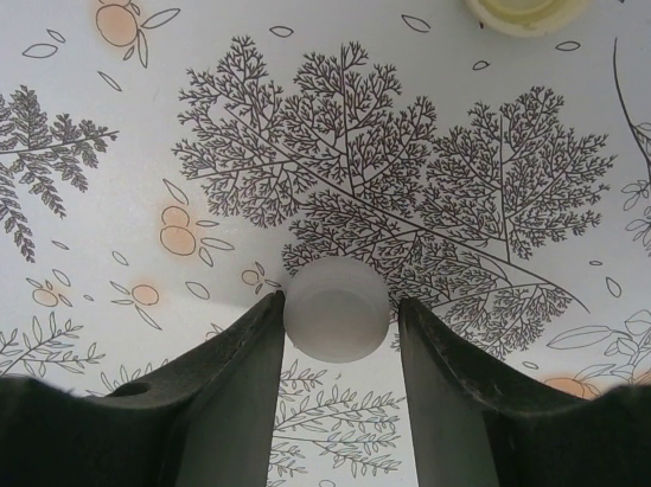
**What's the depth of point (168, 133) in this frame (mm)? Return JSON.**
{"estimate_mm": 129}

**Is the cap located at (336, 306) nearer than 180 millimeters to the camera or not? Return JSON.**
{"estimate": true}

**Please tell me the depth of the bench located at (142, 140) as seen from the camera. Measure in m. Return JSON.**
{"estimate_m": 0.131}

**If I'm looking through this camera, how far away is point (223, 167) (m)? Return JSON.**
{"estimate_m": 0.133}

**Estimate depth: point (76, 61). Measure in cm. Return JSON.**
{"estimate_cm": 12.3}

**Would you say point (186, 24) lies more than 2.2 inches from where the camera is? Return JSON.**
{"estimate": true}

